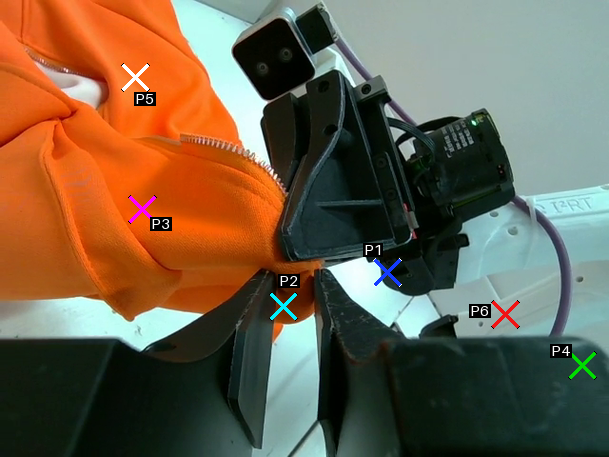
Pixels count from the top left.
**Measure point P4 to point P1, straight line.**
The segment joining point P4 and point P1 has a length of 11.0 in.

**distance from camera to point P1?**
In this image, the depth of point P1 is roughly 12.2 in.

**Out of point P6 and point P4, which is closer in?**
In the comparison between point P6 and point P4, the closer to the camera is point P4.

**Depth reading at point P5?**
From the viewpoint of this photo, point P5 is 16.7 in away.

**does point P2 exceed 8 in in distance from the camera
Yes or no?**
no

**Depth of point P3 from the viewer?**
From the viewpoint of this photo, point P3 is 6.0 in away.

